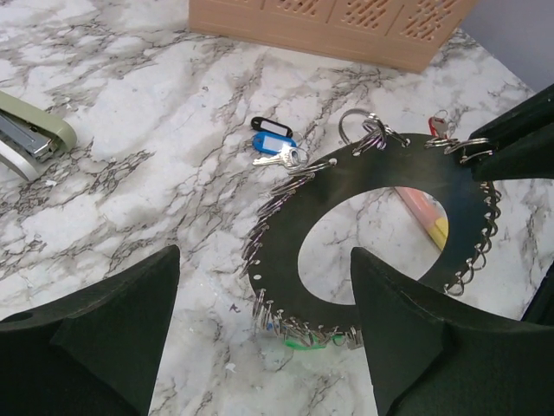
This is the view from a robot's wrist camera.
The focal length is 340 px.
(1) How far is the surface at <499, 287> from where the picture was taken, in centimetres?
Solution: 36.8 cm
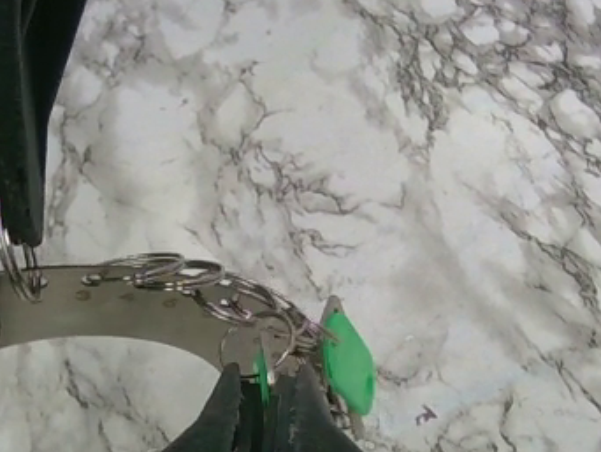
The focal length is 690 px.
(2) How far is the surface at <413, 95> from where the picture was taken, in centimetres?
Solution: 41.7 cm
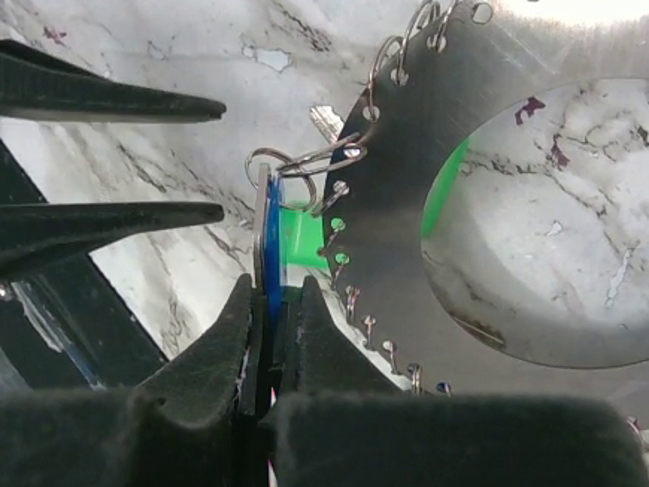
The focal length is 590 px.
(3) How far is the surface at <15, 67> from where the picture was taken, in centimetres?
Solution: 12.3 cm
